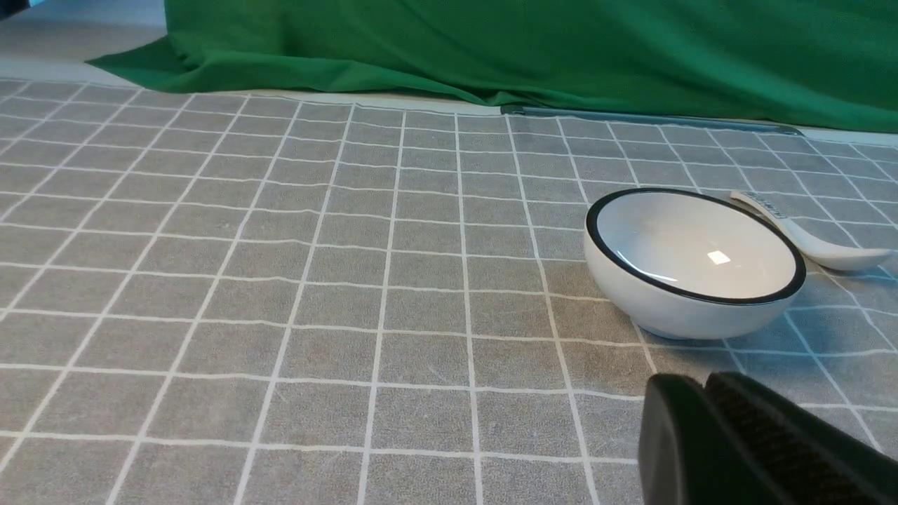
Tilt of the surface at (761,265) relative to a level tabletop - 50 degrees
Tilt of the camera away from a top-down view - 56 degrees
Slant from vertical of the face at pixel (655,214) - 38 degrees
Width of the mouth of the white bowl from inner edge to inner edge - 4 inches
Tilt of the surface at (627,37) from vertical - 7 degrees
